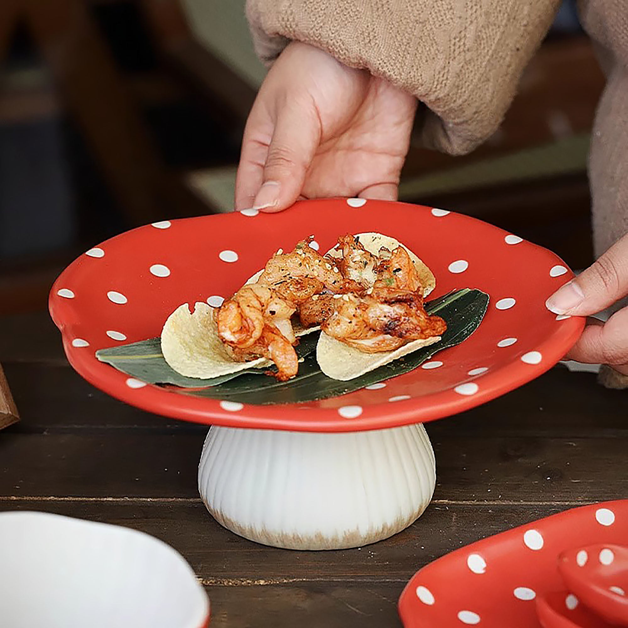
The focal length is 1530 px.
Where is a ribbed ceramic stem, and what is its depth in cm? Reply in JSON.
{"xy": [317, 484], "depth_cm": 71.1}
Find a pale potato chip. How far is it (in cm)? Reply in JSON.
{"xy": [356, 358], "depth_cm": 72.0}
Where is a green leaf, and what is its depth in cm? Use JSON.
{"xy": [309, 372], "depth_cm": 72.0}
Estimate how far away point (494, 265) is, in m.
0.794
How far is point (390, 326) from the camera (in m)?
0.734
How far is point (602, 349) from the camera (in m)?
0.805
